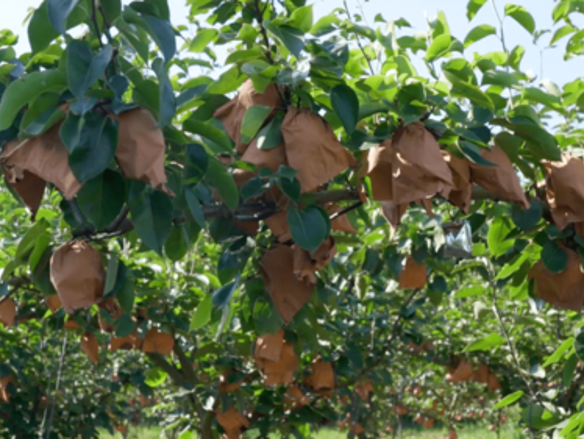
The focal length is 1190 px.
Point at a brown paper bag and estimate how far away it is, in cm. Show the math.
Pixel: (142, 149)
Opposite edges: (130, 110), (156, 189)
Apparent size = √((156 − 130)² + (189 − 110)²) = 83 px
Physical size ≈ 14.3 cm
Depth = focal length × physical size ÷ apparent size = 1190 × 14.3 ÷ 83 = 205.0 cm
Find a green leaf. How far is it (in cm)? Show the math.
Pixel: (150, 214)
Opposite edges: (139, 182), (160, 253)
Apparent size = √((160 − 139)² + (253 − 182)²) = 74 px
Physical size ≈ 13.8 cm
Depth = focal length × physical size ÷ apparent size = 1190 × 13.8 ÷ 74 = 221.9 cm
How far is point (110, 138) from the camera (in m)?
2.016
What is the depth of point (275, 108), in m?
2.452
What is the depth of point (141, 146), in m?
2.019
